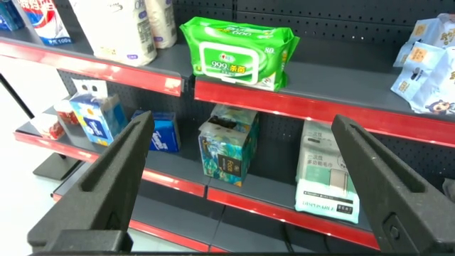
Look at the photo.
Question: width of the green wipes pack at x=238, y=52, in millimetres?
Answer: 115 millimetres

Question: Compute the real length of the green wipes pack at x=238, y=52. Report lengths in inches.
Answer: 7.9 inches

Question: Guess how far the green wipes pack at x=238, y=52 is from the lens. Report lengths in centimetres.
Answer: 43.3 centimetres

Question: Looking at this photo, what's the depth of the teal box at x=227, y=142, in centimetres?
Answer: 69.9 centimetres

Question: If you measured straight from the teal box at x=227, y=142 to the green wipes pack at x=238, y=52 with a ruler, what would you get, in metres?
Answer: 0.321 metres

